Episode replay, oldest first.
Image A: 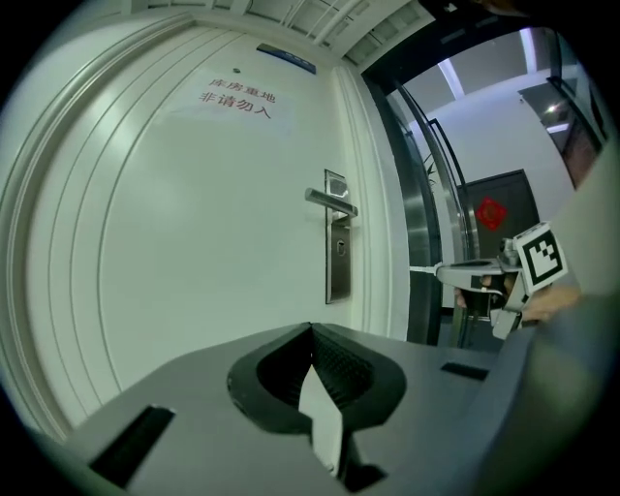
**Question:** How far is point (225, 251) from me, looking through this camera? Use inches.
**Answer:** 8.8 inches

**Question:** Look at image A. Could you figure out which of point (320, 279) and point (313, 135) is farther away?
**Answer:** point (313, 135)

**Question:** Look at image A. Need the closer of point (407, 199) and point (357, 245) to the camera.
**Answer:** point (357, 245)

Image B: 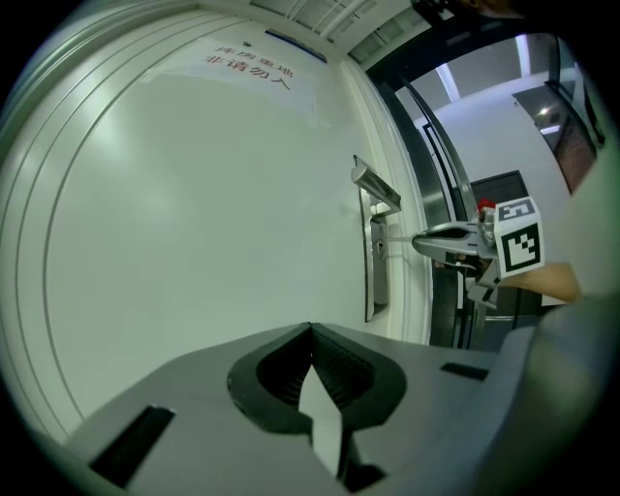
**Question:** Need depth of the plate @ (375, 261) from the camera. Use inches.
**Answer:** 9.9 inches

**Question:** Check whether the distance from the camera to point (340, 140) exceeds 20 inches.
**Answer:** no

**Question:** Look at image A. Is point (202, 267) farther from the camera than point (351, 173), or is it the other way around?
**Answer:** point (351, 173)

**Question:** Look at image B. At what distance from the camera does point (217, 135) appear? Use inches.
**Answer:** 5.3 inches

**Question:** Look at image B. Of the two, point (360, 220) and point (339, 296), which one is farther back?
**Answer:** point (360, 220)

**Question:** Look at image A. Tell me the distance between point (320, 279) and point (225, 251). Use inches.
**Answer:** 7.8 inches

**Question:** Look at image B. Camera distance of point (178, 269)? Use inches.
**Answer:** 4.1 inches

